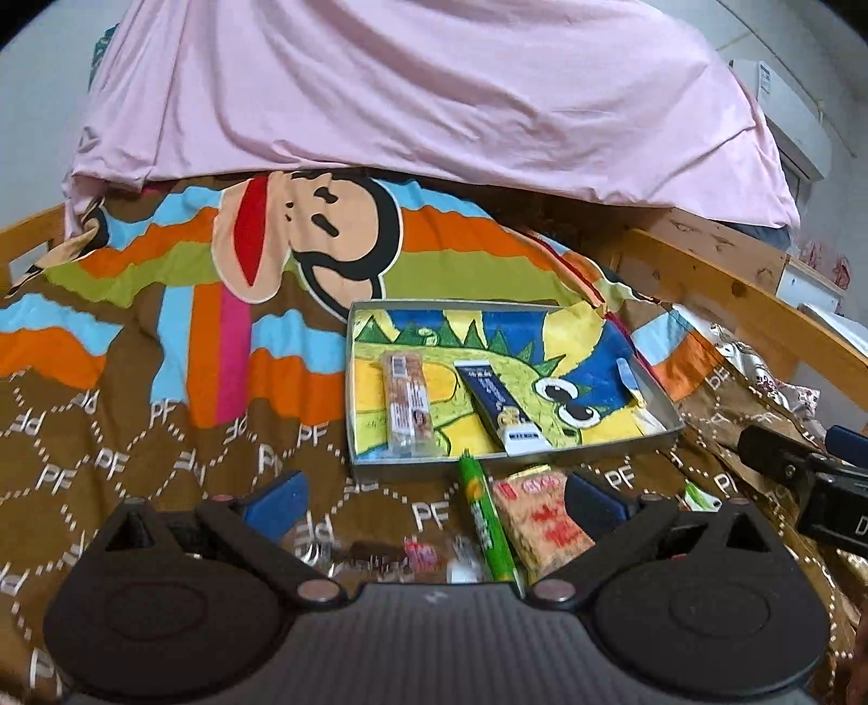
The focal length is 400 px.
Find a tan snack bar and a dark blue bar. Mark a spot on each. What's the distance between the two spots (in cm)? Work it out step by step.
Tan snack bar: at (406, 405), depth ≈ 36.6 cm
Dark blue bar: at (497, 399), depth ≈ 39.9 cm
Difference in the image plane ≈ 8.8 cm
Depth difference = 39.9 - 36.6 = 3.3 cm
Straight-line distance = √(difference in the image plane² + depth difference²) = √(8.8² + 3.3²) = 9.4 cm
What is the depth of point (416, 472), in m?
0.328
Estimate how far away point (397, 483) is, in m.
0.331
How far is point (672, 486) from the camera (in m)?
0.339
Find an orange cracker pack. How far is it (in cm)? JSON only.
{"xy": [546, 519], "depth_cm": 27.4}
